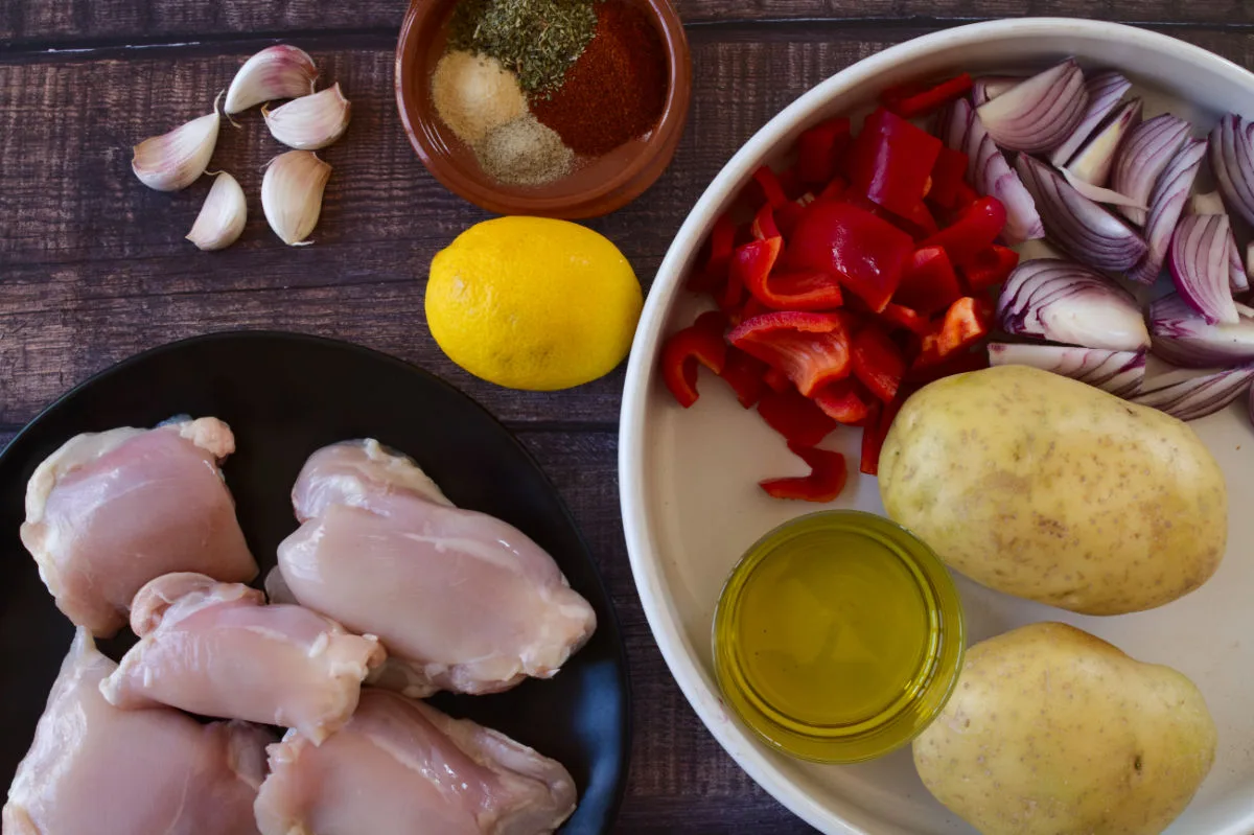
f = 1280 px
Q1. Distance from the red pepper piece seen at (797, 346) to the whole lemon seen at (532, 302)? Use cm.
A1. About 9.9 centimetres, straight-line.

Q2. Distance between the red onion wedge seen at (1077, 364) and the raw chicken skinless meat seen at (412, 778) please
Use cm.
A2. Roughly 29.3 centimetres in a straight line.

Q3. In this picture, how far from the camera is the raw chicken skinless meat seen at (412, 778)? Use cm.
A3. About 48.7 centimetres from the camera.

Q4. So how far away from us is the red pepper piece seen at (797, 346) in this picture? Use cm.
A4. 47.2 centimetres.

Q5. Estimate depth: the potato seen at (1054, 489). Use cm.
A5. 43.5 centimetres.

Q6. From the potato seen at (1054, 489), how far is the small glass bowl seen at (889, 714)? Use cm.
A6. I'd say 9.9 centimetres.

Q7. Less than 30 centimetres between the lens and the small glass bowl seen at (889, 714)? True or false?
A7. False.

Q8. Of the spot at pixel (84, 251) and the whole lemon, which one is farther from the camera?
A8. Looks like the spot at pixel (84, 251).

